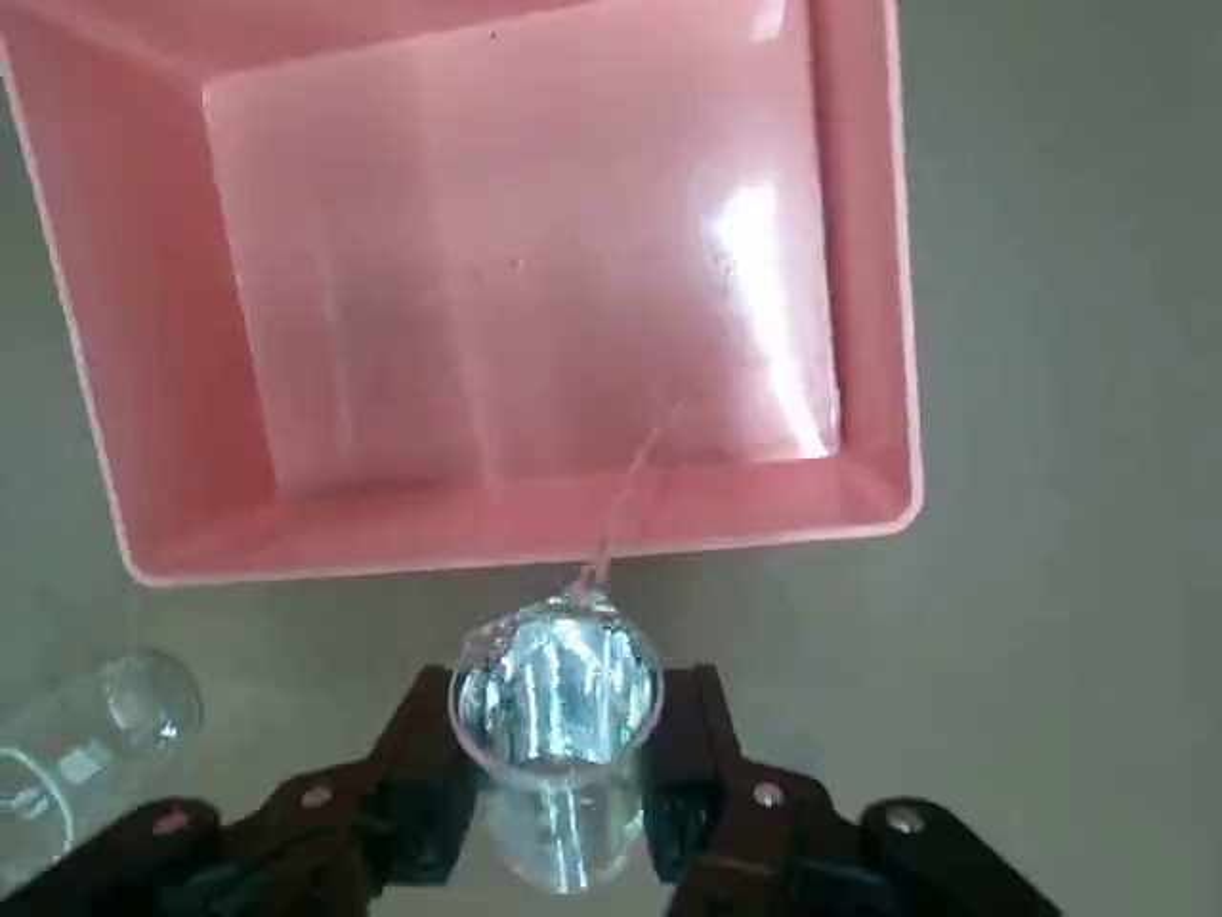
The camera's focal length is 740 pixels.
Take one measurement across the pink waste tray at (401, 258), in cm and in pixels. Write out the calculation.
True size ≈ 31.7 cm
Edge pixels: (61, 293), (906, 246)
Size in the image = sqrt((906 - 61)^2 + (293 - 246)^2) = 846 px
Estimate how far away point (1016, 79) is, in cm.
31.9
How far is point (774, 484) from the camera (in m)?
0.327
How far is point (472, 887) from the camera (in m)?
0.439
